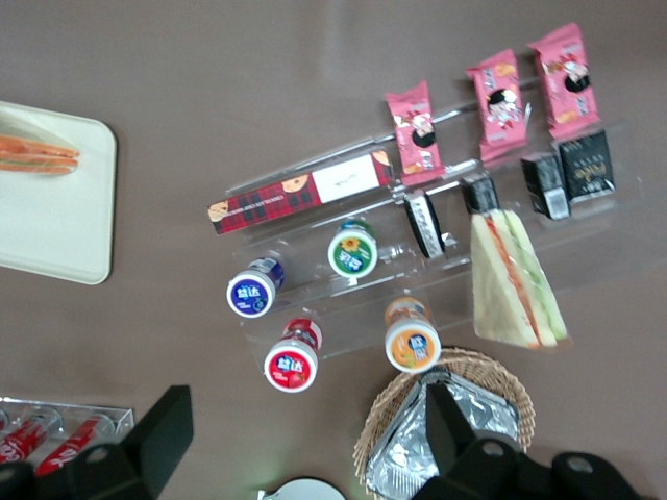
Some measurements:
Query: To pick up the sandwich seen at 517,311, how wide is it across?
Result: 7.5 cm
